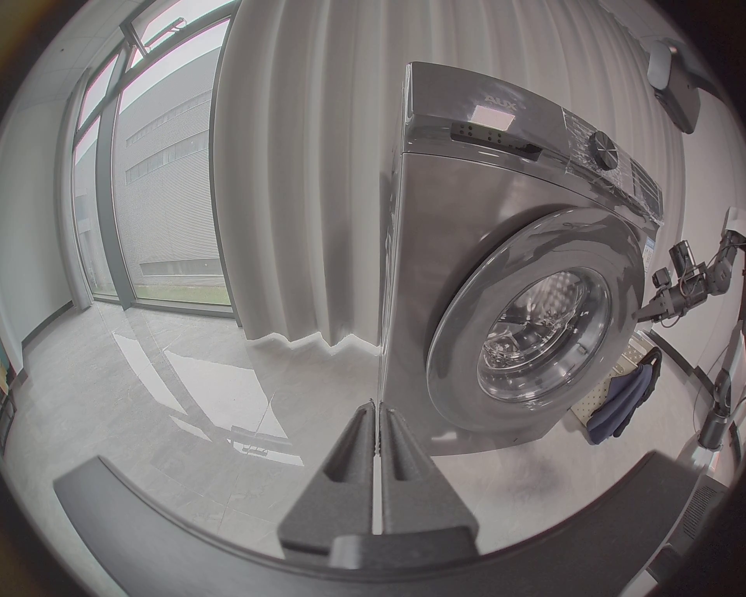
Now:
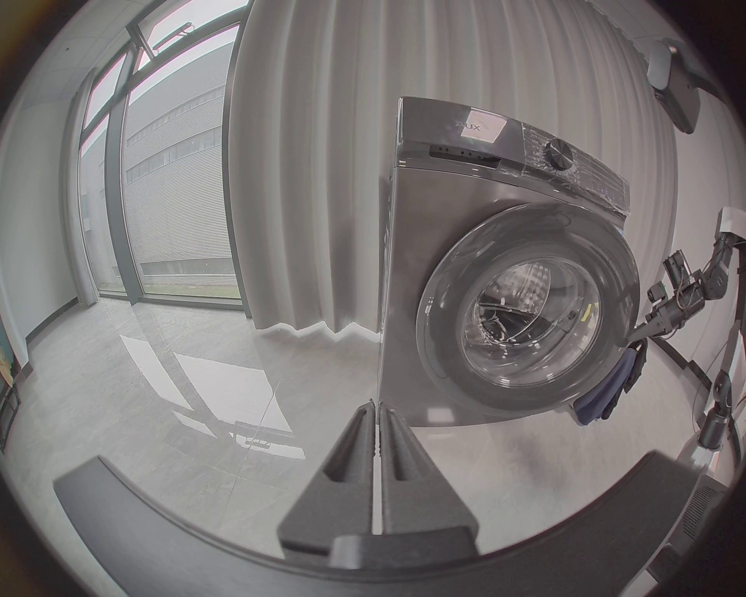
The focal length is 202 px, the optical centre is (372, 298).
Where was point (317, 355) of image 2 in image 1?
[312, 371]
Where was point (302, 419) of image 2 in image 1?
[294, 445]
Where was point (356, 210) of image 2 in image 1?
[354, 211]
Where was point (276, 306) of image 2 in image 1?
[268, 316]
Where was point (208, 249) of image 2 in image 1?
[198, 253]
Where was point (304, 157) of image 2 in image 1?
[296, 153]
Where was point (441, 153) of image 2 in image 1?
[462, 136]
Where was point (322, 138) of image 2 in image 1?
[315, 131]
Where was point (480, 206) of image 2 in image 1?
[508, 207]
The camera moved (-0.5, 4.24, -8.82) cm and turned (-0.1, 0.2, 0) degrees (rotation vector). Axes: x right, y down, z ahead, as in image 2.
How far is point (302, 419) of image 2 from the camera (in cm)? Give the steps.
Same point in image 1: (294, 445)
Lens distortion: too large to triangulate
Depth ≈ 61.2 cm
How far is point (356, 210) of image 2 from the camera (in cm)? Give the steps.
Same point in image 1: (354, 211)
Lens distortion: small
Corrected for the turn = (354, 211) rotated by (0.1, -0.2, 0) degrees = (353, 211)
Disparity in x = 353 − 356 = -3 px, too small to triangulate
Depth ≈ 81.3 cm
